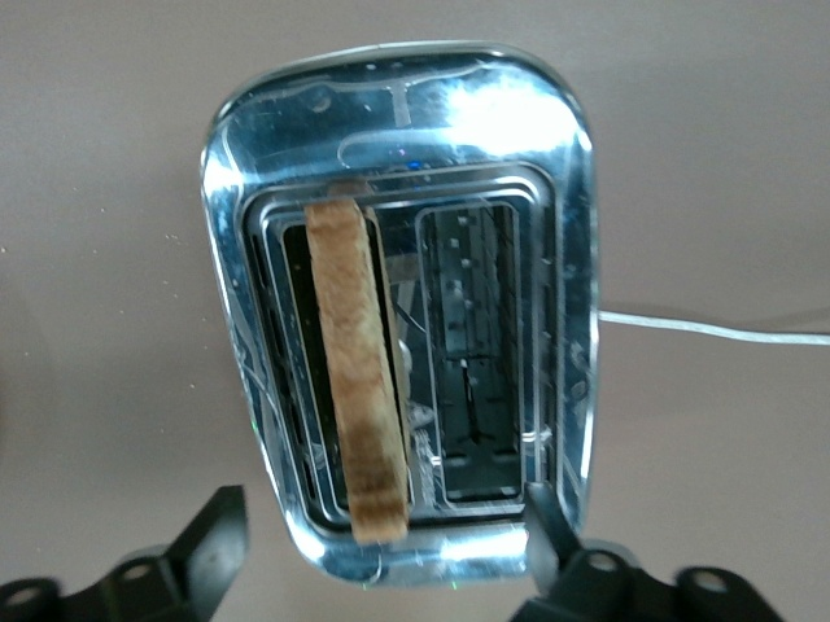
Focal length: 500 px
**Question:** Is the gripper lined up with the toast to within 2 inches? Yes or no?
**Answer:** yes

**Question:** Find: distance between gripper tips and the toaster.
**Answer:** 5.2 inches

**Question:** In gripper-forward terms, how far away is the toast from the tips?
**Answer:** 0.4 inches

